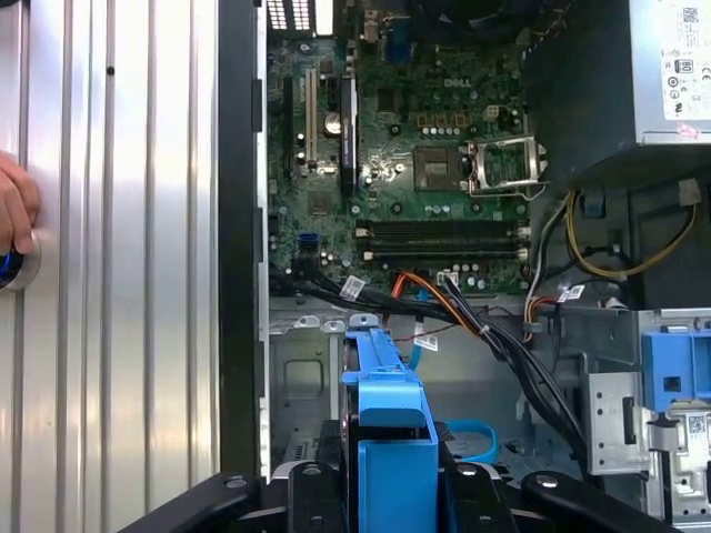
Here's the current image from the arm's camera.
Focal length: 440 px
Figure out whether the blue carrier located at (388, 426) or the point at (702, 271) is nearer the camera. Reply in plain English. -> The blue carrier located at (388, 426) is closer.
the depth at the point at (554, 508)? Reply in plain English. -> It's about 107 millimetres away.
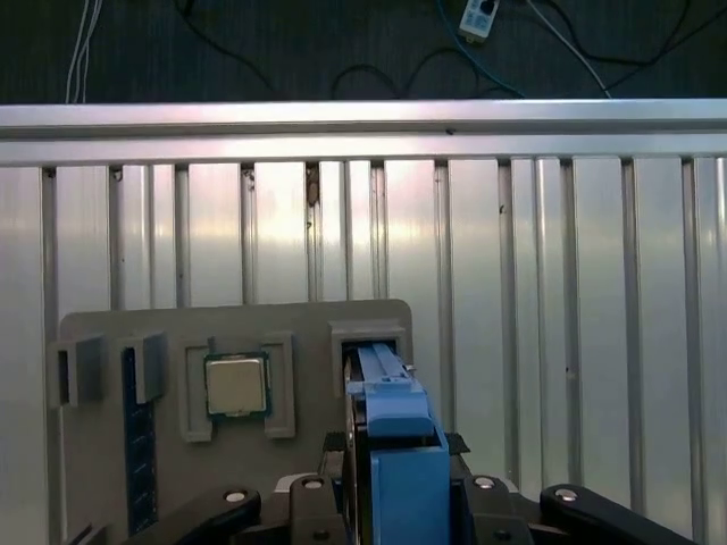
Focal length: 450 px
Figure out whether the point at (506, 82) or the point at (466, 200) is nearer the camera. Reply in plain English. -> The point at (466, 200) is closer.
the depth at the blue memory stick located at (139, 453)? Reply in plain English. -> It's about 244 millimetres away.
